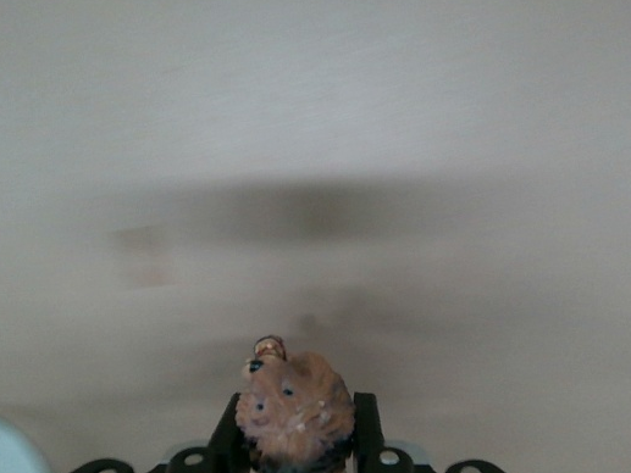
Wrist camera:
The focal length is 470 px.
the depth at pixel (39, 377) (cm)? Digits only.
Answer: 23.8
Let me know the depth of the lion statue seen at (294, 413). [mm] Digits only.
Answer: 120
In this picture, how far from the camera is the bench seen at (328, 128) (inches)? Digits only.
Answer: 8.5
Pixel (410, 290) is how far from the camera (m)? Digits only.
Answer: 0.229
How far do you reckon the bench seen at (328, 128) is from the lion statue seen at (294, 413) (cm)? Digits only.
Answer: 13.6
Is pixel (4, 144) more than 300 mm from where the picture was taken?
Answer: no
